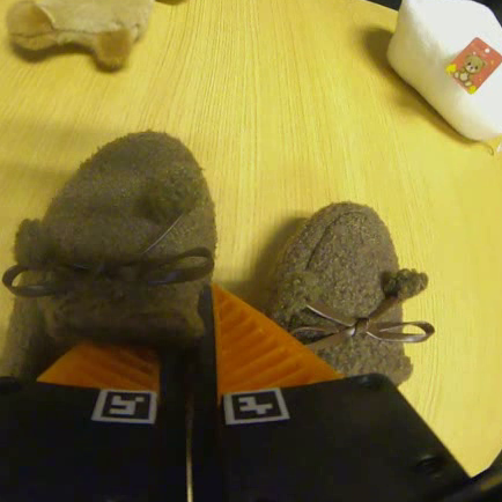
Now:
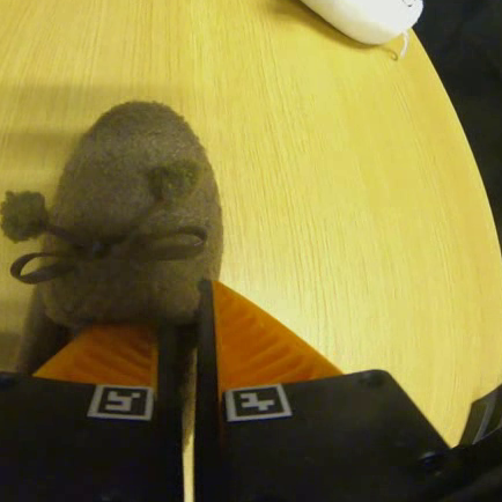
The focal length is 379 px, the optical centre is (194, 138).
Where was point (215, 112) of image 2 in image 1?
[363, 199]
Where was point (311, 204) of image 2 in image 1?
[432, 283]
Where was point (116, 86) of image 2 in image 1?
[280, 167]
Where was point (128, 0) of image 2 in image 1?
[278, 78]
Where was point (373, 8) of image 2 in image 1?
[489, 110]
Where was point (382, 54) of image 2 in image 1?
[482, 150]
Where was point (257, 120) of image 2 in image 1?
[395, 208]
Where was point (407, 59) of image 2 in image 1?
[501, 154]
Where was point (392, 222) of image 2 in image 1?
[485, 298]
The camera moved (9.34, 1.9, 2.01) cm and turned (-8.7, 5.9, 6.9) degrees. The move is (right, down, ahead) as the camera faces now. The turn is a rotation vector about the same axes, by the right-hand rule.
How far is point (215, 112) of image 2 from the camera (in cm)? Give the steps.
Match in image 1: (363, 199)
Lens distortion: too large to triangulate
Depth by eye ~ 27.6 cm
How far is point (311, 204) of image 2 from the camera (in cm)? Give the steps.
Match in image 1: (432, 283)
Lens distortion: too large to triangulate
Depth by eye ~ 25.1 cm
